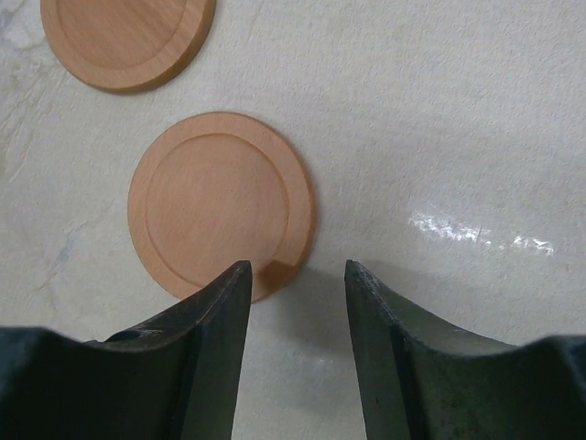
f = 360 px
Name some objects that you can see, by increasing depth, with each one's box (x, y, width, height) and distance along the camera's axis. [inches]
1. round wooden coaster: [128, 113, 188, 188]; 6.5 in
2. round wooden coaster: [40, 0, 175, 93]; 6.7 in

